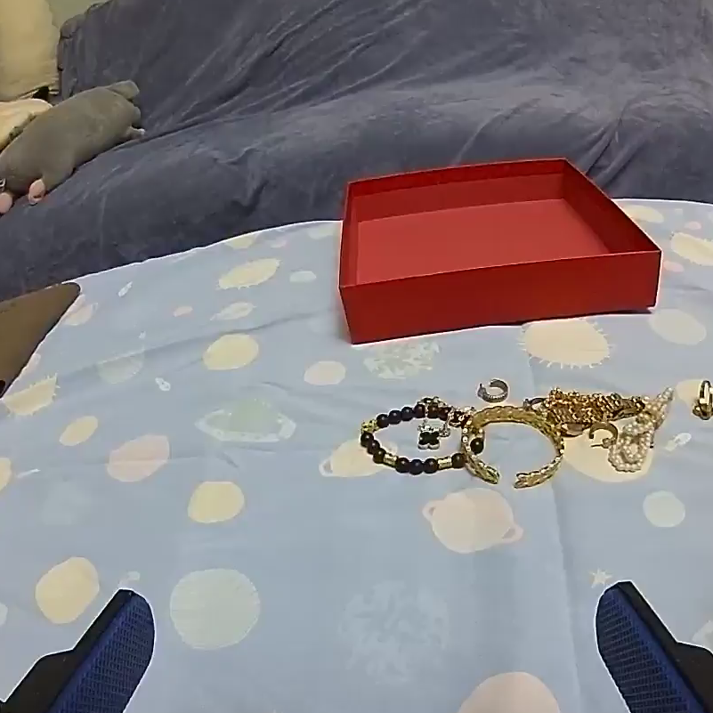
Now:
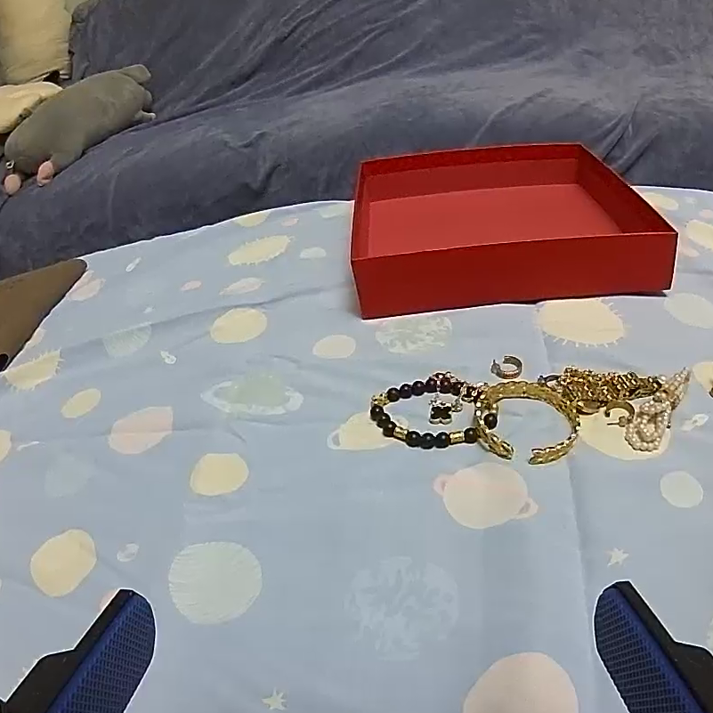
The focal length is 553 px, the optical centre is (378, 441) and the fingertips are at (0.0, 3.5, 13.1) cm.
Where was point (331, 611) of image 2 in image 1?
[325, 636]
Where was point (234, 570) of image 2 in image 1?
[233, 596]
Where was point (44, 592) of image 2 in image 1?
[49, 619]
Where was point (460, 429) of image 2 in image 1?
[448, 454]
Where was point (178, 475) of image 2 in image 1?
[175, 503]
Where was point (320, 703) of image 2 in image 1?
out of view
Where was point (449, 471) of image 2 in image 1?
[438, 496]
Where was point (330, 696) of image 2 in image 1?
out of view
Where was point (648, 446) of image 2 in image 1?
[631, 467]
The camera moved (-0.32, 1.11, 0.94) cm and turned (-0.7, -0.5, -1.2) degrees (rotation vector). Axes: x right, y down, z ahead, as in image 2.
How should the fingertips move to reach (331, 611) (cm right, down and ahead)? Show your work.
In image 1: (325, 636)
Lens distortion: too large to triangulate
Depth by eye: about 23.8 cm
Right of the camera: about -2.1 cm
Down from the camera: about 7.6 cm
From the fingertips = (right, down, depth) - fingertips = (-2.1, 7.6, 23.8) - (0.0, 3.5, 13.1) = (-2.1, 4.1, 10.7) cm
If I closed now, would that point be between the fingertips? no
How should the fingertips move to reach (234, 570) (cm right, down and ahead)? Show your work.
In image 1: (233, 596)
Lens distortion: too large to triangulate
Depth by eye: about 26.0 cm
Right of the camera: about -7.1 cm
Down from the camera: about 6.3 cm
From the fingertips = (right, down, depth) - fingertips = (-7.1, 6.3, 26.0) - (0.0, 3.5, 13.1) = (-7.1, 2.8, 12.9) cm
If I closed now, would that point be between the fingertips? no
